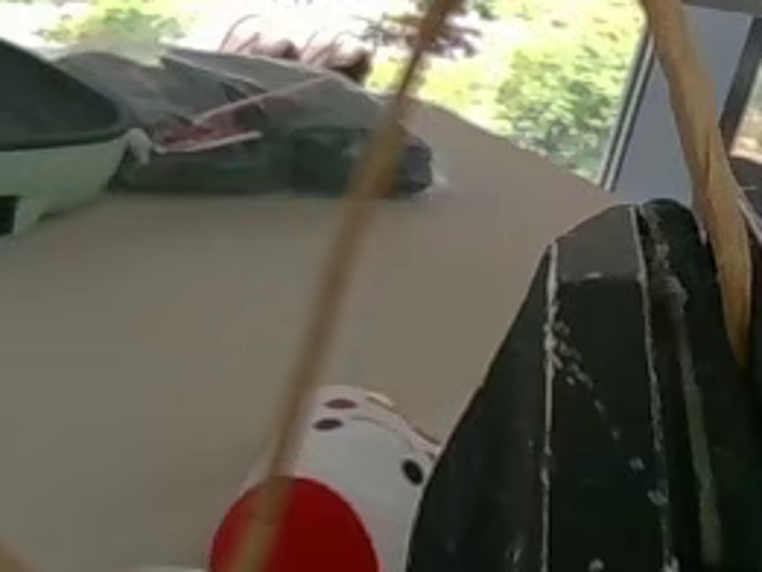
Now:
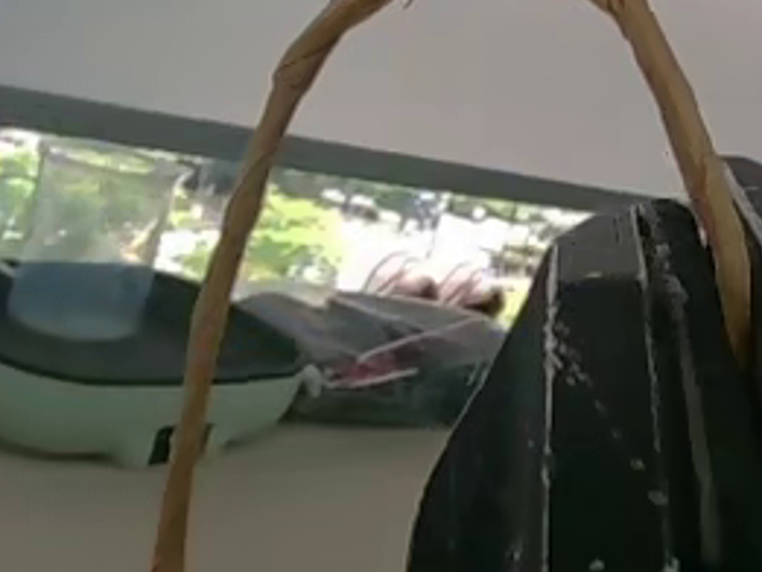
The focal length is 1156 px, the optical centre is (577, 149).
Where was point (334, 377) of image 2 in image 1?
[165, 141]
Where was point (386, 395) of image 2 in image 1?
[227, 159]
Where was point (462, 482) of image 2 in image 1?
on the gripper
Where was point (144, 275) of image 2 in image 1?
out of view
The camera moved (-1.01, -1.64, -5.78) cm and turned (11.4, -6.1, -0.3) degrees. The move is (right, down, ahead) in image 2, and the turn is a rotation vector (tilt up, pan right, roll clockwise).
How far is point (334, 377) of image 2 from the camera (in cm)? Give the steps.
Match in image 1: (165, 141)
Lens distortion: small
With the camera's turn undone = (165, 141) rotated by (-11.4, 6.1, 0.3) degrees = (293, 369)
Disparity in x = 293 - 334 = -41 px
Pixels from centre = 293 - 577 = -284 px
Depth = (focal length · move right - pixels from centre · move ahead) / disparity = (1156 · (-1.01) - (-284) · (-5.78)) / (-41) = (-1167.56 - 1641.52) / (-41) = -2809.08 / (-41) = 68.5 cm
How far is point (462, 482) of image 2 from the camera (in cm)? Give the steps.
Match in image 1: it moves with the camera, so can't triangulate
Estimated depth ≈ 6.6 cm
